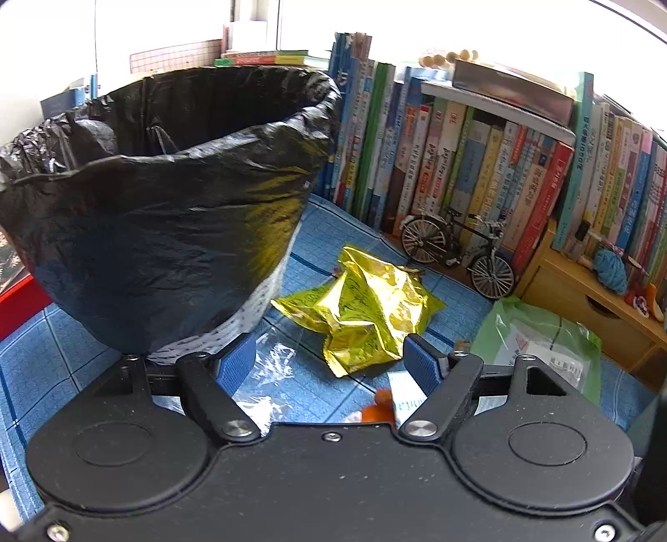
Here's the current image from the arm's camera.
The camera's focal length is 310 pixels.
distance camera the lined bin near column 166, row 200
Somewhere near 10.6 cm.
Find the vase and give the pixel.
The camera can't see the vase from here.
